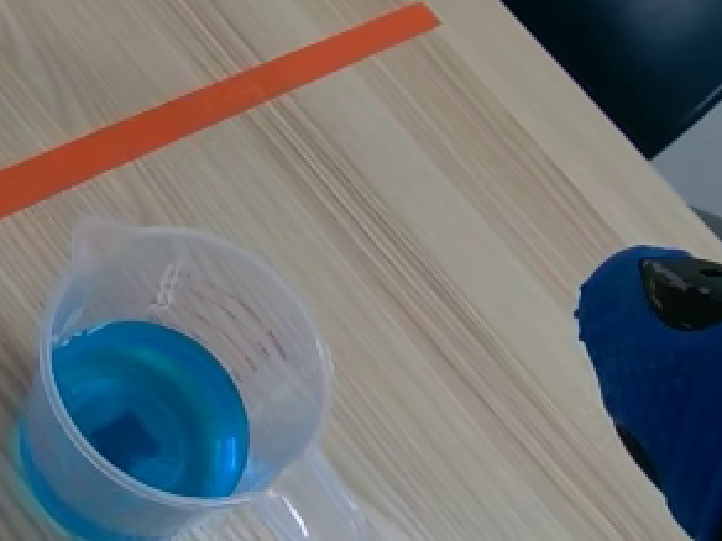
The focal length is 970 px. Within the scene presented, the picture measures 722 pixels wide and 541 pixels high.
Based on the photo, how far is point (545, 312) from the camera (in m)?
0.510

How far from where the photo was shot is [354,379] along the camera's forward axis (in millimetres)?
431

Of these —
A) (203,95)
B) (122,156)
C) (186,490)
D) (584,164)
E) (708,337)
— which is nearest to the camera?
(708,337)

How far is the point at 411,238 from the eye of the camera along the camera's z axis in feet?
1.614

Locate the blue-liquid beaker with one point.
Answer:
[159,423]

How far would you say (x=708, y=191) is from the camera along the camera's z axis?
5.738 ft

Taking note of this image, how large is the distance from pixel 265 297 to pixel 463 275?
7.22 inches

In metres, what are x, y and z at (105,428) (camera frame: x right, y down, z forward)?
(-0.094, 0.058, 0.352)

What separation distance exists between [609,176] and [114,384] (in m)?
0.353

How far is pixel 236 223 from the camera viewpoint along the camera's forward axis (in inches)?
17.45

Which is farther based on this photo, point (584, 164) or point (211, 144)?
point (584, 164)

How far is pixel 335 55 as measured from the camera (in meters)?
0.534

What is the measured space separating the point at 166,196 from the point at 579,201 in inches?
10.00

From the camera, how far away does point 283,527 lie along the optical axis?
366 mm

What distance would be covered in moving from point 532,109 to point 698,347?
0.512 meters

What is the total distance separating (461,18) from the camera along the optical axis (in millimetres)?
606

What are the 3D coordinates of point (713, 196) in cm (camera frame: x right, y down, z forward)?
(61.9, -13.2, 175.5)
